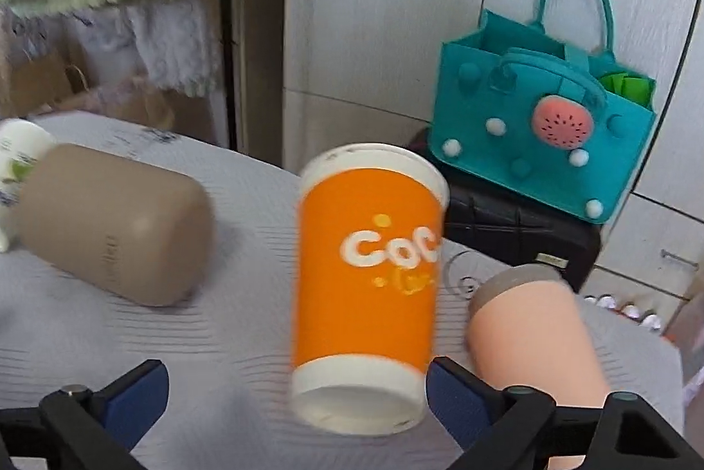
Compared to the pink tumbler seen at (529,344), does the orange paper cup lie to the left or the right in this wrist-camera image?
left
where is the orange paper cup seen at (365,286) relative to the beige MINISO tumbler seen at (117,234) in camera left/right, up/down, forward/back terms? Report lengths in cm.
11.8 to the right, 2.4 down, 2.3 back
To bring the teal felt bag seen at (542,125) to the orange paper cup, should the robot move it toward the left or the right side of the image?
left
Is the orange paper cup more than 4 cm wide? (Y/N)
Y
What is the depth of the teal felt bag seen at (542,125) relative to the pink tumbler seen at (529,344), as seen from the camera: farther or closer?
farther
